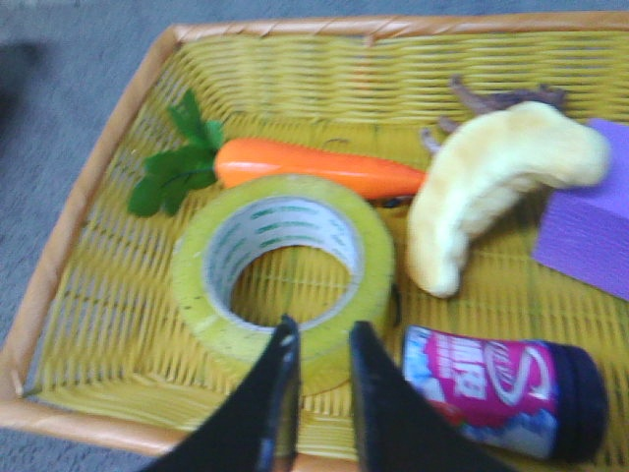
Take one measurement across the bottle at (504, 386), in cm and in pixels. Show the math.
Real span ≈ 4.4 cm
Edges: (497, 445), (510, 340)
Span in the image = √((510 − 497)² + (445 − 340)²) = 106 px
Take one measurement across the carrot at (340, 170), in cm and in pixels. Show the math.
Real span ≈ 13.3 cm
Edges: (215, 160), (425, 178)
Span in the image = √((425 − 215)² + (178 − 160)²) = 211 px
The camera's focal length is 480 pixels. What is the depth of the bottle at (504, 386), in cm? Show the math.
Distance from the camera = focal length × real span ÷ span in the image = 480 × 4.4 ÷ 106 = 19.9 cm
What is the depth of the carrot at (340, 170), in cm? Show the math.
Distance from the camera = focal length × real span ÷ span in the image = 480 × 13.3 ÷ 211 = 30.3 cm
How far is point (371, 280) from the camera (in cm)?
23.2
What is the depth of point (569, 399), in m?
0.193
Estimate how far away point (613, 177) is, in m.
0.238
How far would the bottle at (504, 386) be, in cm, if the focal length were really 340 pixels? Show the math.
Distance from the camera = focal length × real span ÷ span in the image = 340 × 4.4 ÷ 106 = 14.1 cm
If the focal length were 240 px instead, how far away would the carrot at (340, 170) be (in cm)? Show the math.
Distance from the camera = focal length × real span ÷ span in the image = 240 × 13.3 ÷ 211 = 15.1 cm
